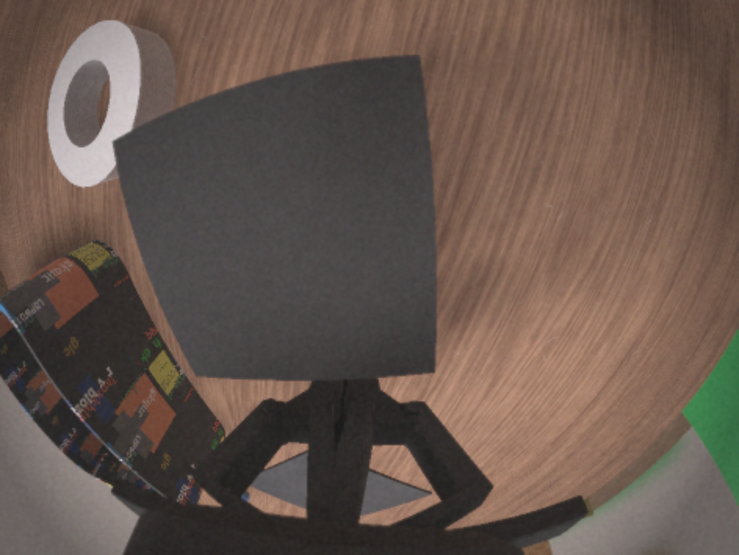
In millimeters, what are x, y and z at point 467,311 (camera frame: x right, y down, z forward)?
(37, 13, 106)

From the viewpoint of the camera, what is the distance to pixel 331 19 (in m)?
0.06

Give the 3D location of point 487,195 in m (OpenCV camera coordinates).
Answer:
(0.038, -0.026, 0.087)

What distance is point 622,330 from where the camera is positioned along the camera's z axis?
0.11 meters

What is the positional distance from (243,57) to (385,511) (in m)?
0.31

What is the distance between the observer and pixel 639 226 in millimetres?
88

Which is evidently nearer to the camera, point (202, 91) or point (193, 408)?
point (202, 91)

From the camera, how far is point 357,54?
6.9cm

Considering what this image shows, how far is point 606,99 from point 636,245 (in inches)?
2.51

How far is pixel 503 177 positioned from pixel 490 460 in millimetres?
175

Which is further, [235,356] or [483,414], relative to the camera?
[483,414]

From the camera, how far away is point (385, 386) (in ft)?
0.41

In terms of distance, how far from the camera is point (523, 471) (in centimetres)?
17.2

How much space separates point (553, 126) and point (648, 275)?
0.304ft

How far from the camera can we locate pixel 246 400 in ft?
0.44

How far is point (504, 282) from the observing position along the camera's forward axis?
0.330ft

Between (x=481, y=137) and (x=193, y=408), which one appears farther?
(x=193, y=408)

